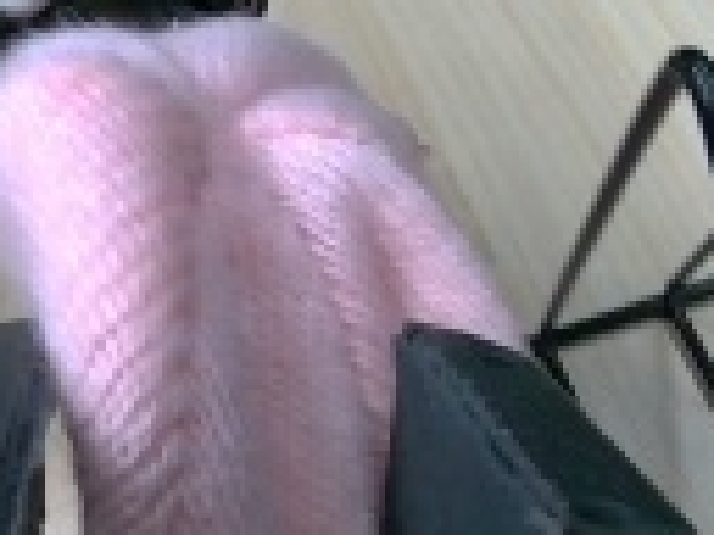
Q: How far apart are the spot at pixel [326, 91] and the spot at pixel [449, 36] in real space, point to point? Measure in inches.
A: Looks like 10.1 in.
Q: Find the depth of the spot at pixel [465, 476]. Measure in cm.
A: It's 9.0 cm away.
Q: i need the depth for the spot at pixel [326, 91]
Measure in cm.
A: I'd say 15.5 cm.
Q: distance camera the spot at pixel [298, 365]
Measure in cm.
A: It's roughly 11.5 cm from the lens.
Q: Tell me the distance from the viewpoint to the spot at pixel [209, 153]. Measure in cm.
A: About 13.1 cm from the camera.
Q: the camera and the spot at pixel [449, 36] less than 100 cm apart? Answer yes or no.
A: Yes.
